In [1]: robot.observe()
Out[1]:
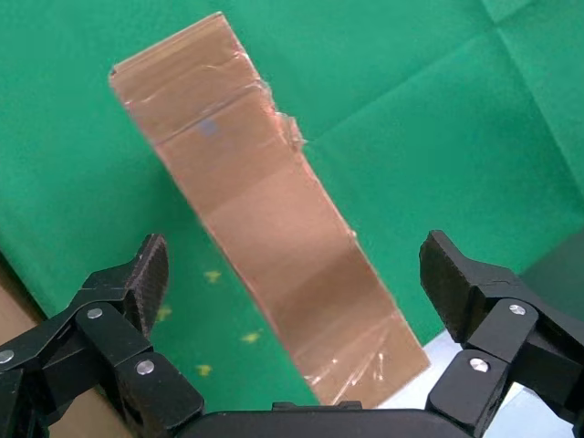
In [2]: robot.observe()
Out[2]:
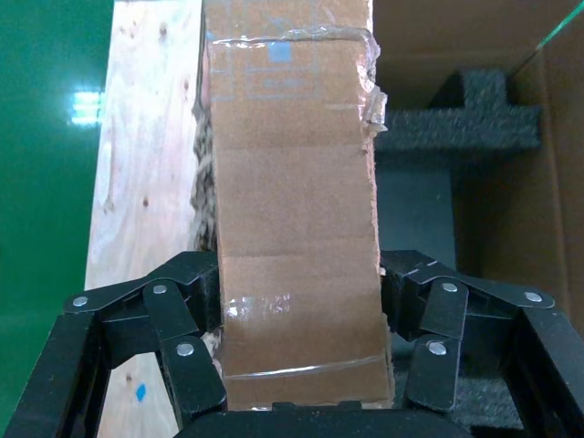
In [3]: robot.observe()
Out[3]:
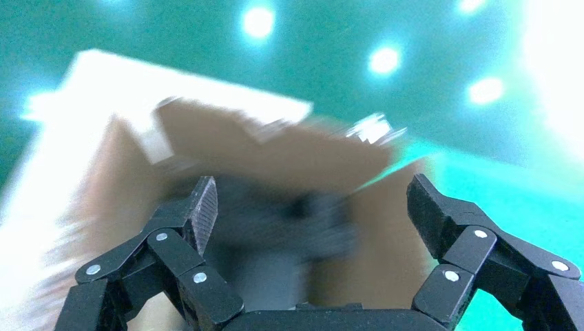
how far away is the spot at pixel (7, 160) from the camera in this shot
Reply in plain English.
The scene depth at the spot at pixel (7, 160) is 36.2 centimeters.

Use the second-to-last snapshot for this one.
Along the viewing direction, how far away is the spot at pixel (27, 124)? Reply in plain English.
The distance from the camera to the spot at pixel (27, 124) is 46.6 centimeters.

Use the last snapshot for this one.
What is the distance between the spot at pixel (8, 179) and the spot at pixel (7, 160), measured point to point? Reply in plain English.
Straight-line distance, the spot at pixel (8, 179) to the spot at pixel (7, 160): 2.5 centimeters.

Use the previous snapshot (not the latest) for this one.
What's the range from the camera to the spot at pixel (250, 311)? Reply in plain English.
The camera sees the spot at pixel (250, 311) at a depth of 12.9 centimeters.

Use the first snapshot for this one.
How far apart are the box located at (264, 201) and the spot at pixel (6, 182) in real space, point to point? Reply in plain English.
The estimated distance from the spot at pixel (6, 182) to the box located at (264, 201) is 28.6 centimeters.

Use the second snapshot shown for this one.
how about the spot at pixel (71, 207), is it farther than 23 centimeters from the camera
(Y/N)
Y

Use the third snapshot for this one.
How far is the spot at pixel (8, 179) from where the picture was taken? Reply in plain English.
Along the camera's viewing axis, the spot at pixel (8, 179) is 35.8 centimeters out.

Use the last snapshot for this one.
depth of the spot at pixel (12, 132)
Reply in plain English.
The spot at pixel (12, 132) has a depth from the camera of 37.1 centimeters.

